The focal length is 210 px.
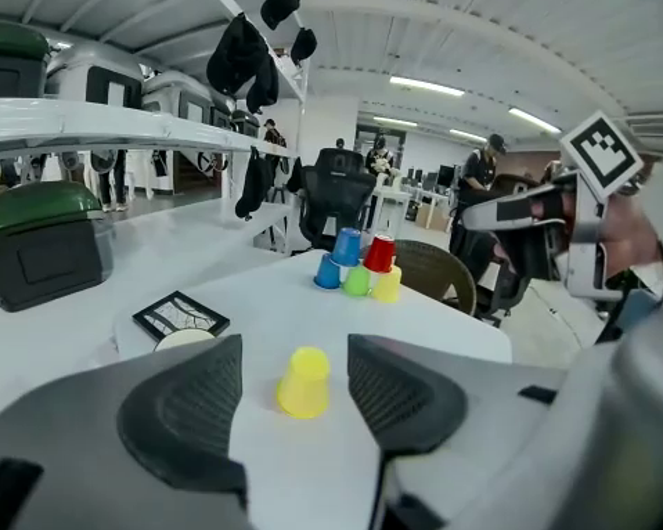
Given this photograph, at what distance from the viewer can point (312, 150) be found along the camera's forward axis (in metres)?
4.566

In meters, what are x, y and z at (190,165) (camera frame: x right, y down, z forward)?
(-2.713, -1.902, 3.164)

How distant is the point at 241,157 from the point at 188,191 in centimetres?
266.2

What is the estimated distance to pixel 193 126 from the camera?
362 millimetres

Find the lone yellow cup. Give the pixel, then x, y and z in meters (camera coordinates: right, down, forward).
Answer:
[305,381], at (-0.026, 0.131, 0.223)

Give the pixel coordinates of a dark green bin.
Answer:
(47, 247)

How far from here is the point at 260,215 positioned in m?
1.177

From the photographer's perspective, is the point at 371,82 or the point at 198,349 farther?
the point at 371,82

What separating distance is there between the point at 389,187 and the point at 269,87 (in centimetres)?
238.0

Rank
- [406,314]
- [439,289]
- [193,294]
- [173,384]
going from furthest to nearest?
[439,289] > [406,314] > [193,294] > [173,384]

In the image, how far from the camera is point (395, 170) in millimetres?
2552

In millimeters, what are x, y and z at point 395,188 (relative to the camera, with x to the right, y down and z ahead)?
(880, -999, 2681)

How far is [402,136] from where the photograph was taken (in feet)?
16.020

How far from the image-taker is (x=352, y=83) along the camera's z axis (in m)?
3.479

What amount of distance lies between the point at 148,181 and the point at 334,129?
417.4cm

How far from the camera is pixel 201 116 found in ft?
2.017

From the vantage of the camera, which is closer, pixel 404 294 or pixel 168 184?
pixel 404 294

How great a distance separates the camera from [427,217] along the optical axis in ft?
14.449

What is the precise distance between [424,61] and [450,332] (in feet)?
13.209
